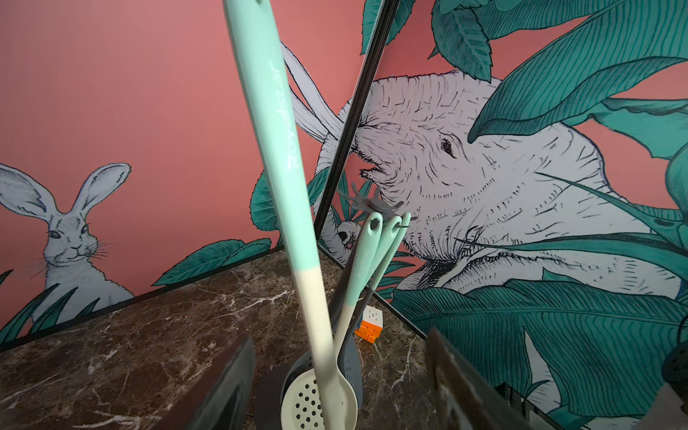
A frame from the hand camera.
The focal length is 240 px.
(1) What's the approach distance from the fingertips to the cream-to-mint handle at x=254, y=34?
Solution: About 0.010m.
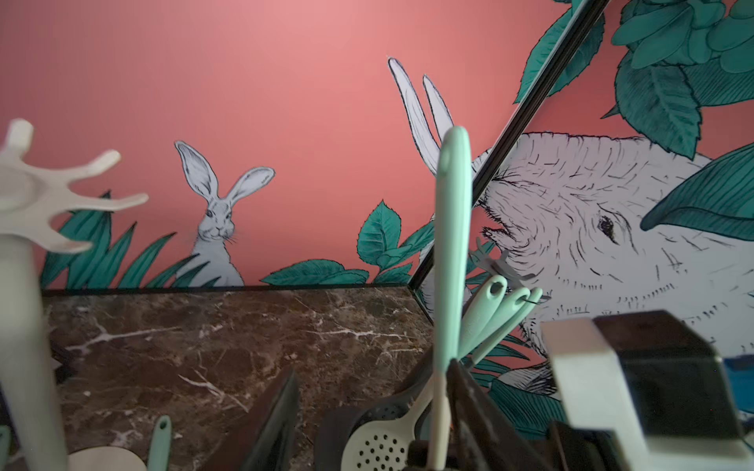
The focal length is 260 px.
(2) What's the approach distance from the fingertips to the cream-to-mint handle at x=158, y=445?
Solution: About 0.128m.
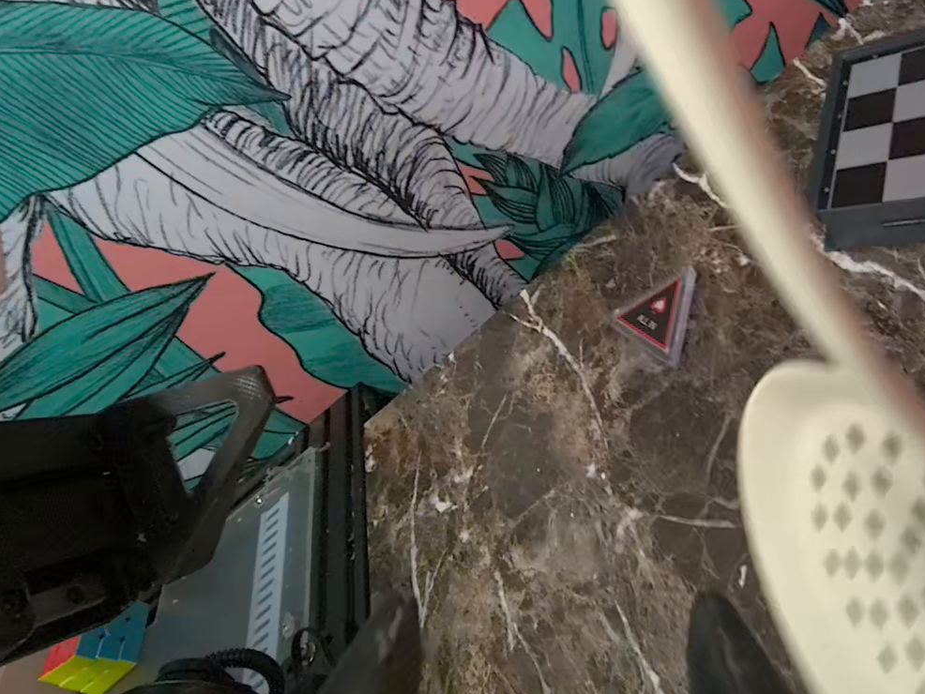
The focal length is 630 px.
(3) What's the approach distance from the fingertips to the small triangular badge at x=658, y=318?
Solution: About 0.307m.
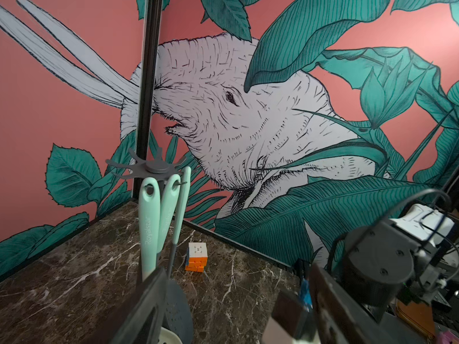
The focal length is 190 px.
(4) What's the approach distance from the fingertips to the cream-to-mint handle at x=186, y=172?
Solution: About 0.149m.
